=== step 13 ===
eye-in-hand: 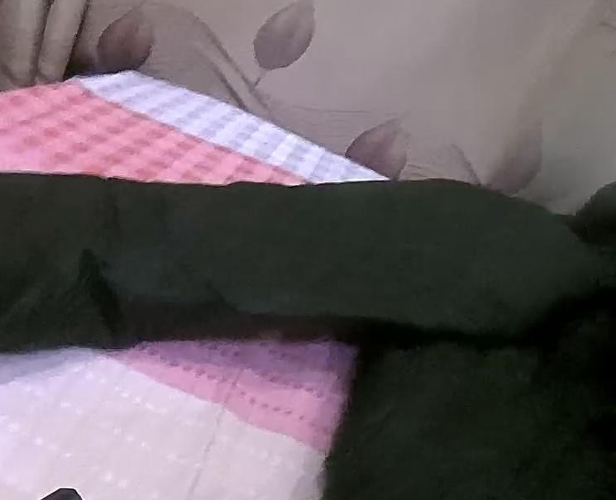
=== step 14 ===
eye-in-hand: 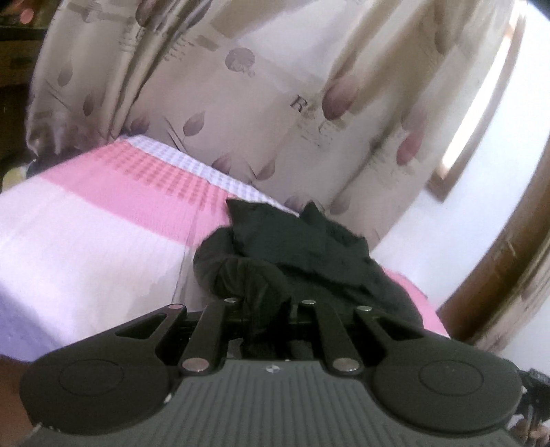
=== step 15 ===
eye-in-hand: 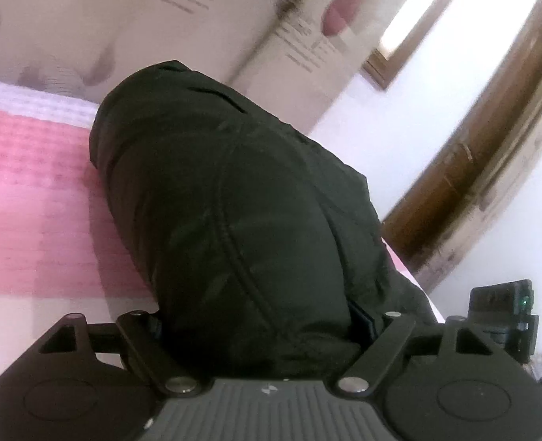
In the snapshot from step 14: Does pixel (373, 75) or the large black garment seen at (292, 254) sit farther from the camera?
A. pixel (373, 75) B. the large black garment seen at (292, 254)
A.
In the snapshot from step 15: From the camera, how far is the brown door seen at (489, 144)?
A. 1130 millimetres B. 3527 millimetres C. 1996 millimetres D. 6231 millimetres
A.
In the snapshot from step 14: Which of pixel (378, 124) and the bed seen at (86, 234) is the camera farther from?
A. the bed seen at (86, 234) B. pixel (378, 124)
B.
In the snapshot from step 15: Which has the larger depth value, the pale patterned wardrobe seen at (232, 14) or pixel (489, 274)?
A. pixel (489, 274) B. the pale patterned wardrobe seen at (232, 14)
A.
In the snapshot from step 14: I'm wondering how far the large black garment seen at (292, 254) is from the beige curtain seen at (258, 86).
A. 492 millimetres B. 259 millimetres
A.
